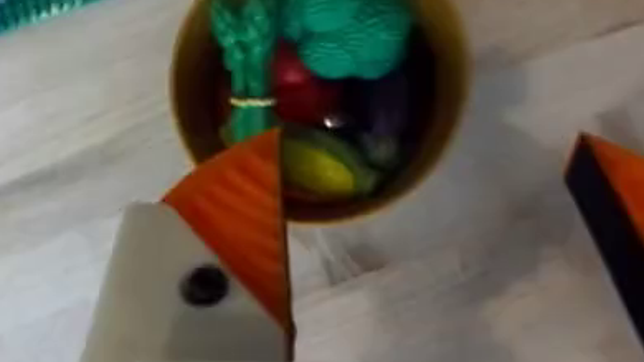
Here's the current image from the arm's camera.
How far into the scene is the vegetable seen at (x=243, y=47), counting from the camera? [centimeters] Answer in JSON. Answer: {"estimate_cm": 30.1}
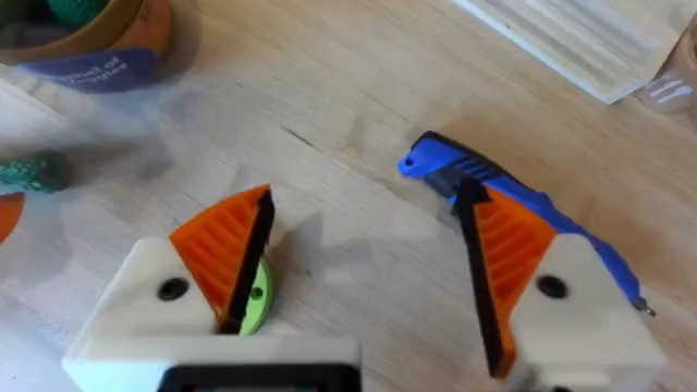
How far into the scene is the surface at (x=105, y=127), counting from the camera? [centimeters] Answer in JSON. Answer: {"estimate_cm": 35.9}
